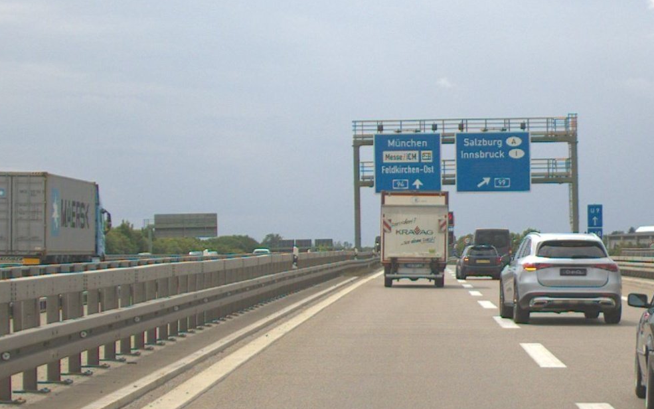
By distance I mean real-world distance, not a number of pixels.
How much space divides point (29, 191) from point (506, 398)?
58.9m

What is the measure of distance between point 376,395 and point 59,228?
57813mm

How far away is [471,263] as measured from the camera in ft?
240

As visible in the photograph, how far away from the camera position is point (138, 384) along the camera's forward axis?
21.7 metres

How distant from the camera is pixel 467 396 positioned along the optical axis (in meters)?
21.6

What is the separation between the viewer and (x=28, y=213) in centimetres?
7875

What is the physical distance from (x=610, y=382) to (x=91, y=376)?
5245 millimetres

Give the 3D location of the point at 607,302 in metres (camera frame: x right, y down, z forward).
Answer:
(4.82, 1.67, 38.96)

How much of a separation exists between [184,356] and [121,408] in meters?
7.96

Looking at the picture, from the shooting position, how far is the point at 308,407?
65.8ft

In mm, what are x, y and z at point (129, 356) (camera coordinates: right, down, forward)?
(-2257, 1718, 26071)

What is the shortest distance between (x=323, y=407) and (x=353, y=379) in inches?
152

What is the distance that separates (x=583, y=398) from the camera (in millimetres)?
21044

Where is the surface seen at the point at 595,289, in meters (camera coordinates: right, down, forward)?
(4.59, 1.44, 38.74)

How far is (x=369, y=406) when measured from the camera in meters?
20.2

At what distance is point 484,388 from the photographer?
22692 mm

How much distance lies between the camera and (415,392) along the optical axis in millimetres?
22091
